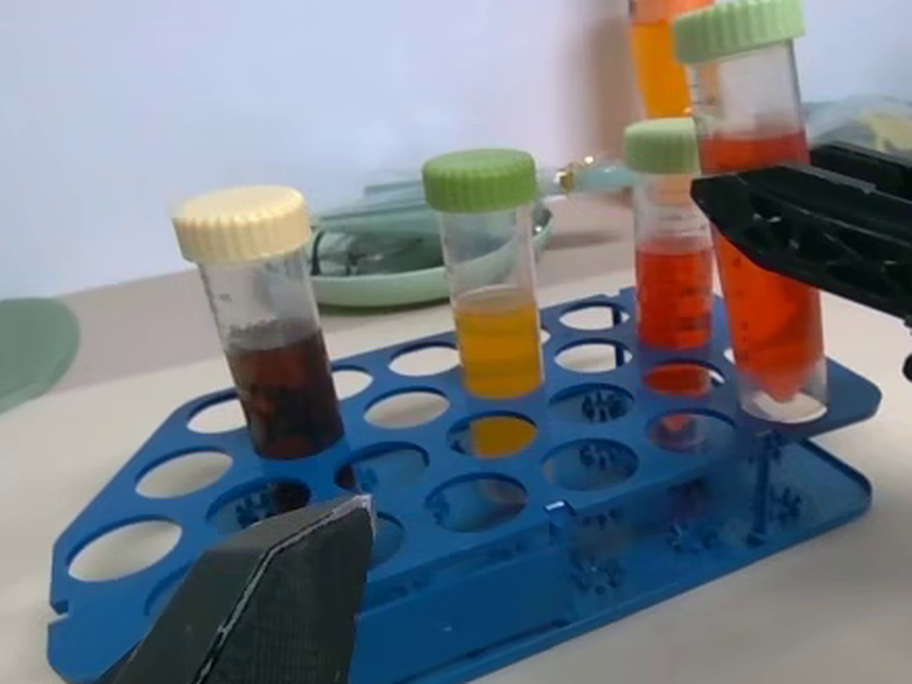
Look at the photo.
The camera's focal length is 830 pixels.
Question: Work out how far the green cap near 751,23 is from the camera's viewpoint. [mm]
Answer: Estimated at 196mm.

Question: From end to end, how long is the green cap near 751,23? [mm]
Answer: It's 31mm long.

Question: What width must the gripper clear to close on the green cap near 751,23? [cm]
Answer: Maybe 1.2cm.

